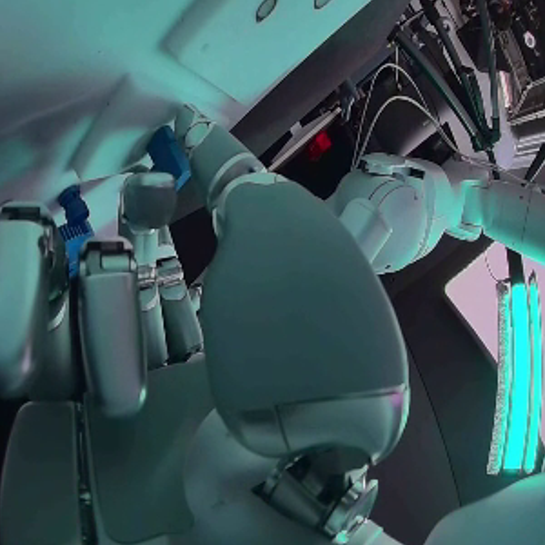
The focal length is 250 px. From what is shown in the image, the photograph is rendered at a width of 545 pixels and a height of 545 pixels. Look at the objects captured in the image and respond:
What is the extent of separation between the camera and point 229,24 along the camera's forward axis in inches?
3.00

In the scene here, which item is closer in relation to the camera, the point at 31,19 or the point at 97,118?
the point at 31,19

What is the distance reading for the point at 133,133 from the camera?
93mm

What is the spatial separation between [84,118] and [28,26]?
45 millimetres

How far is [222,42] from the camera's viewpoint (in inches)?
3.30

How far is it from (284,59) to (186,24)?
0.11m

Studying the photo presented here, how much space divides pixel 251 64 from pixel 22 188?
132 mm

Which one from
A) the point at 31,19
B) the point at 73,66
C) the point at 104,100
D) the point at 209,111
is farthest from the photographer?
the point at 209,111

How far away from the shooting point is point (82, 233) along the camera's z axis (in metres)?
0.10

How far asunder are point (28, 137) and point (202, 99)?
0.10 metres

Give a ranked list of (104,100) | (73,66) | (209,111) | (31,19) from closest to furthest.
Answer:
(31,19)
(73,66)
(104,100)
(209,111)

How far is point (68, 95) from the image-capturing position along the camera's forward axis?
0.05 meters

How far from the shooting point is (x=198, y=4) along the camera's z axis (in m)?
0.06

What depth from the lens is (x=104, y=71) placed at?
5.7 cm

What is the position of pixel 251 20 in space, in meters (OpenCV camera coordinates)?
(-0.004, -0.086, 0.083)

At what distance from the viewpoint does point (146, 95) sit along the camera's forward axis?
0.08 m

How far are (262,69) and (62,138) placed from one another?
12.7 cm

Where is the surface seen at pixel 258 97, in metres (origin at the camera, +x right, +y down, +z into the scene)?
(-0.007, -0.117, 0.185)

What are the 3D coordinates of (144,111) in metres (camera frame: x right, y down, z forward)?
(-0.055, -0.057, 0.088)

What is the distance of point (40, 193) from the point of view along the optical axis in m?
0.08

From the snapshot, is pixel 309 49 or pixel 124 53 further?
pixel 309 49

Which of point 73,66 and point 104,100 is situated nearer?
point 73,66

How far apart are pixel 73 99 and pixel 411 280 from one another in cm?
300.9
